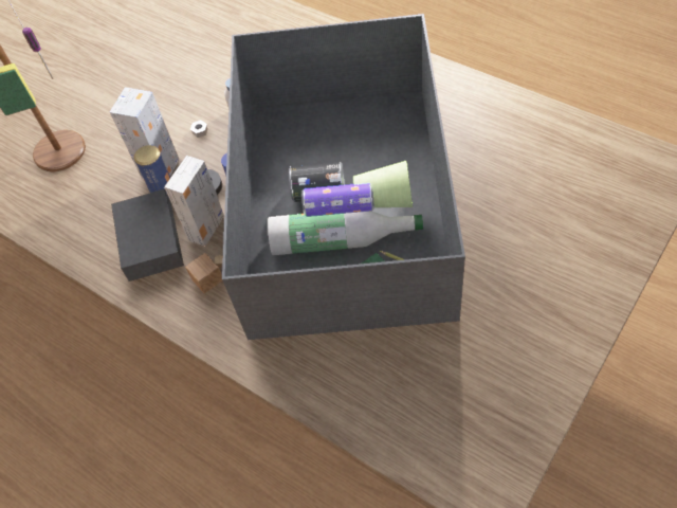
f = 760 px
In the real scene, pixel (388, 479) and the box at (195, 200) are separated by 2.1 ft, point to point.
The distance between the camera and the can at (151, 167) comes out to 5.1 ft.
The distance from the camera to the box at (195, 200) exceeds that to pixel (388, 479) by 0.6 ft.
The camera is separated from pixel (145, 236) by 5.0 ft.
